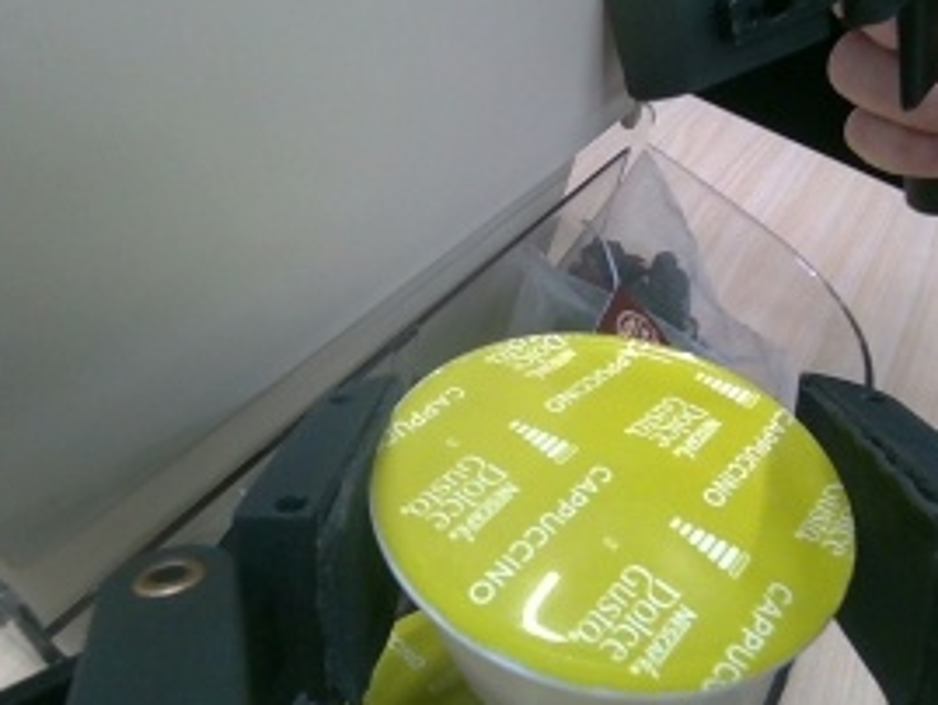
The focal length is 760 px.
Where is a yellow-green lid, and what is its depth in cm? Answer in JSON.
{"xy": [615, 532], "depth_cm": 6.8}
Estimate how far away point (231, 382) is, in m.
0.097
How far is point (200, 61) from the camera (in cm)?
7.5
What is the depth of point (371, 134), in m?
0.102
